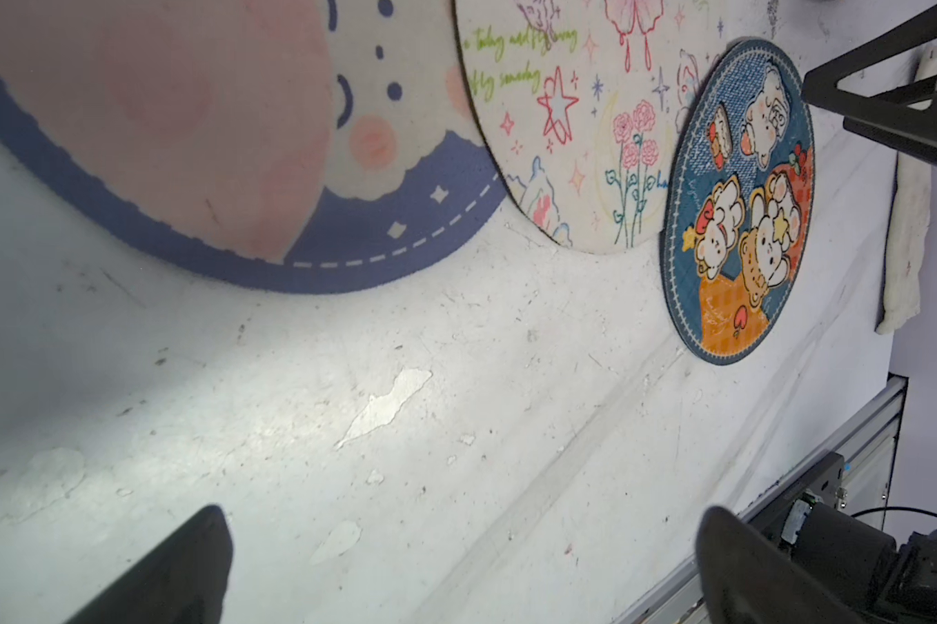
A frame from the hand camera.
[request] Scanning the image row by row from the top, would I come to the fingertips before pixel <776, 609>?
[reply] yes
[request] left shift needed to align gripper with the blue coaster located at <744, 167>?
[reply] no
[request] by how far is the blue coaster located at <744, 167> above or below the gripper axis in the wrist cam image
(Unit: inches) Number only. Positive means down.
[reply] -0.6
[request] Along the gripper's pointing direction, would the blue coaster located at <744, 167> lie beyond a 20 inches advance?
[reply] no
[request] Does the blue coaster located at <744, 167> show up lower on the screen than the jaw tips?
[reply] no
